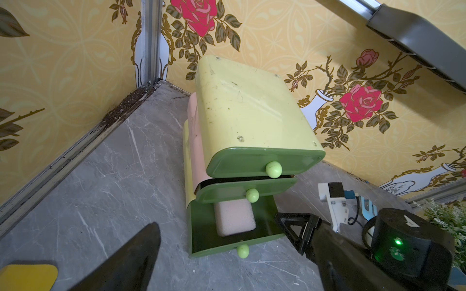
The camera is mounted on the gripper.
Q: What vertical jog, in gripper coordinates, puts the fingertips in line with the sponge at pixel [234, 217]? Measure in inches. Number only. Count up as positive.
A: -6.6
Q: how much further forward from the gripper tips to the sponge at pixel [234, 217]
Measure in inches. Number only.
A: 5.8
